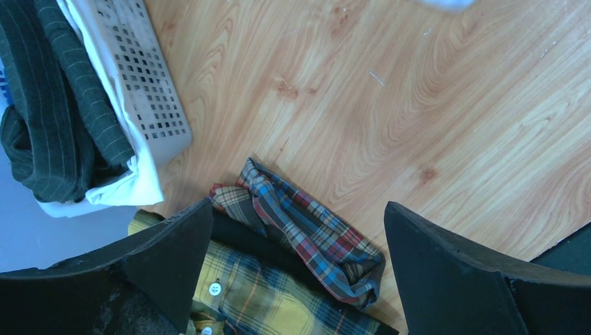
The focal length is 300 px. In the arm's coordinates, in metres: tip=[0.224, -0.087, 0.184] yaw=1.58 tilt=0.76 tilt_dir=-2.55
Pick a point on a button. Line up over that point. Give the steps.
Button: pixel (214, 287)
Where the gripper would land: (379, 147)
Error right in the picture ≈ -0.141 m
Error up in the picture ≈ -0.151 m
Picture right, in the arm's axes = (cos(yaw), sin(yaw)) = (cos(1.58), sin(1.58)) = (-0.009, 1.000)
Picture up, in the arm's axes = (-sin(yaw), cos(yaw)) = (-1.000, -0.009)
Move = error right · picture right + error up · picture up = -0.141 · (-0.009, 1.000) + (-0.151) · (-1.000, -0.009) = (0.152, -0.140) m
Goal = tip + move = (0.224, -0.087) + (0.152, -0.140) = (0.376, -0.227) m
Distance to move = √(0.152² + (-0.140)²) = 0.207 m
Lined up to begin with (within 0.02 m)? 0.207 ≥ 0.02, so no
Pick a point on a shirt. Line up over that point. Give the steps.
Shirt: pixel (263, 202)
Where the gripper would land: (379, 147)
Error right in the picture ≈ -0.107 m
Error up in the picture ≈ -0.063 m
Picture right, in the arm's axes = (cos(yaw), sin(yaw)) = (cos(1.58), sin(1.58)) = (-0.009, 1.000)
Picture up, in the arm's axes = (-sin(yaw), cos(yaw)) = (-1.000, -0.009)
Move = error right · picture right + error up · picture up = -0.107 · (-0.009, 1.000) + (-0.063) · (-1.000, -0.009) = (0.064, -0.106) m
Goal = tip + move = (0.224, -0.087) + (0.064, -0.106) = (0.288, -0.193) m
Distance to move = √(0.064² + (-0.106)²) = 0.124 m
Lined up to begin with (within 0.02 m)? 0.124 ≥ 0.02, so no
